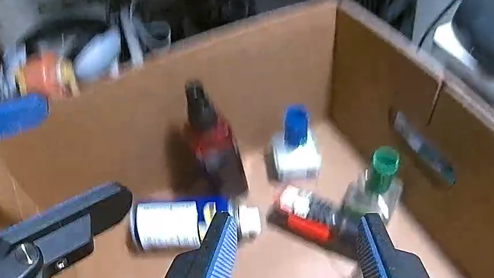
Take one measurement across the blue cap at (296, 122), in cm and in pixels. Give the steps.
True size ≈ 3.9 cm
Edge pixels: (296, 105), (296, 147)
Size in the image = 147 - 105 = 42 px
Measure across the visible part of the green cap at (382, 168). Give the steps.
True size ≈ 4.2 cm
Edge pixels: (377, 194), (388, 146)
Size in the image = √((388 - 377)² + (194 - 146)²) = 49 px
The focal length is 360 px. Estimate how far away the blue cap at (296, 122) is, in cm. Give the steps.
Distance = focal length · true size / size in the image = 360 · 3.9 / 42 = 33.4 cm
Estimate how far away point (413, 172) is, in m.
0.307
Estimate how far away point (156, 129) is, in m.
0.298
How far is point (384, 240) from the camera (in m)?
0.099
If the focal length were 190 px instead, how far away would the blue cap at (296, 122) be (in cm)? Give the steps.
Distance = focal length · true size / size in the image = 190 · 3.9 / 42 = 17.6 cm
